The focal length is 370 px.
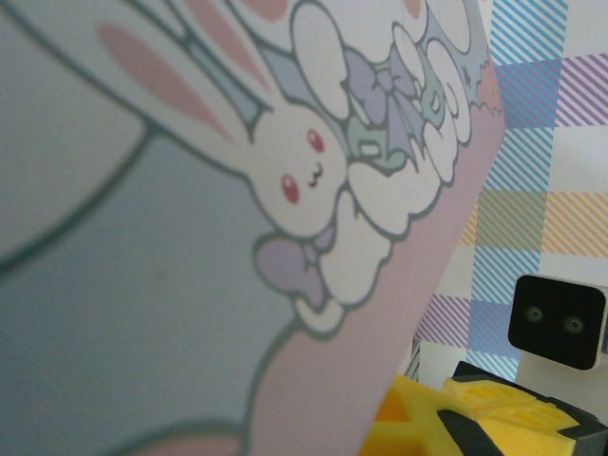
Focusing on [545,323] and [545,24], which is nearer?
[545,323]

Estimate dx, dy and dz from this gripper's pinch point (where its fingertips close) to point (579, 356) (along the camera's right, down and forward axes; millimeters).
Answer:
(136, 27, 87)

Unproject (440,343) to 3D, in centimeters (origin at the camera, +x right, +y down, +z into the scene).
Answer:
(24.1, 19.4, 63.2)

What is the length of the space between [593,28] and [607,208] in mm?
231

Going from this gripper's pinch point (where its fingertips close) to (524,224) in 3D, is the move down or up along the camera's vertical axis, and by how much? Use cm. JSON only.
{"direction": "up", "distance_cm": 4.2}

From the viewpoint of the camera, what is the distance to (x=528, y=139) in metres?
0.521

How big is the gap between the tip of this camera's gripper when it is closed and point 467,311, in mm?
585

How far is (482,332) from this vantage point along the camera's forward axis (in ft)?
1.955

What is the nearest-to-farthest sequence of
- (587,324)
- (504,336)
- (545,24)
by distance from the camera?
(587,324), (545,24), (504,336)

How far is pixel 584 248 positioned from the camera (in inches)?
20.09

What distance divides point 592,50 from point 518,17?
0.102m

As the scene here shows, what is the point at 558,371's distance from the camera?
0.616ft

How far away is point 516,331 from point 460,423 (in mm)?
171

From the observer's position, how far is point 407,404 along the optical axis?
0.064 m

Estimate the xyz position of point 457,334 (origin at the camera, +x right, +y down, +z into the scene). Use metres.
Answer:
(0.264, 0.175, 0.615)

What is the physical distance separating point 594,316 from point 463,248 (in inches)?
16.82

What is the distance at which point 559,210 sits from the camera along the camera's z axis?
0.518 meters

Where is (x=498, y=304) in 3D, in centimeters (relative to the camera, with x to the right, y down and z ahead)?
(31.1, 11.7, 57.7)

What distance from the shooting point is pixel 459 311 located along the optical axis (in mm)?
608

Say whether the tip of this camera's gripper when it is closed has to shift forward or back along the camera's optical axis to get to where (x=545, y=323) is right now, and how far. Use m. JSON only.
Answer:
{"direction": "forward", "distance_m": 0.099}

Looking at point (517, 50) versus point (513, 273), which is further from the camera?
point (513, 273)

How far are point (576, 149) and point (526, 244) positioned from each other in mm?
143

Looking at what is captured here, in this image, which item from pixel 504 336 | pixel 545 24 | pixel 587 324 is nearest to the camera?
pixel 587 324

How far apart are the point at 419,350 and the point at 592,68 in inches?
18.97

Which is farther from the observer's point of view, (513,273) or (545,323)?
(513,273)

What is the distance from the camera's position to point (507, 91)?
0.524 m

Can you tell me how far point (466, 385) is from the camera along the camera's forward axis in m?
0.162
